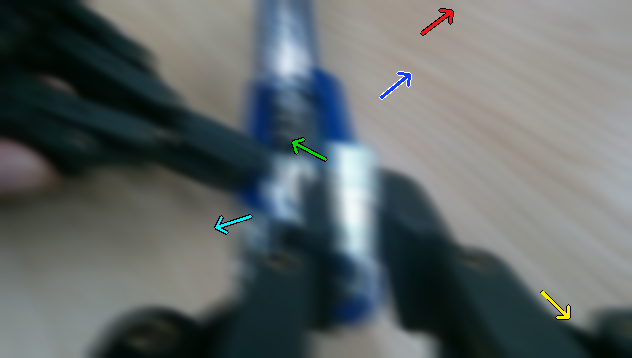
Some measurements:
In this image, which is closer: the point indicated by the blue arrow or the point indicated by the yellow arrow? point indicated by the yellow arrow
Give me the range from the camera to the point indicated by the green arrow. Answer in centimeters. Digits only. 16.0
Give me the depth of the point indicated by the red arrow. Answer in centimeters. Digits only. 24.5
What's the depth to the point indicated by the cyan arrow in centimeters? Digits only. 17.7
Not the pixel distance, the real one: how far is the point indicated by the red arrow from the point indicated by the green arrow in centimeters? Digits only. 16.2
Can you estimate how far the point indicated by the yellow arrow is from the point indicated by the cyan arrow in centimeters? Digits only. 15.2
